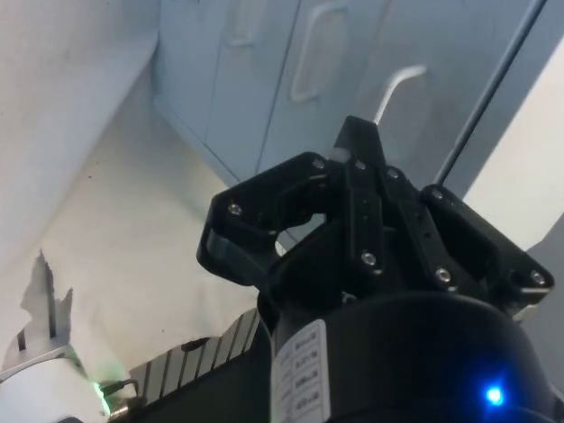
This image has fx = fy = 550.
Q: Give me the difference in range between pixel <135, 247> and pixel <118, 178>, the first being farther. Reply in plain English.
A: 9.9 centimetres more distance.
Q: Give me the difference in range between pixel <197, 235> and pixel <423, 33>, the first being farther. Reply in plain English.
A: 48.2 centimetres more distance.
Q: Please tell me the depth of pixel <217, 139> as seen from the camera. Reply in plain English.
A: 50.0 centimetres or so.
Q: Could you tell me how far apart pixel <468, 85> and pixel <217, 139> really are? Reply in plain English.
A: About 26.5 centimetres.
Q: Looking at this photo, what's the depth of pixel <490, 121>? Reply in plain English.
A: It's roughly 28.0 centimetres from the lens.
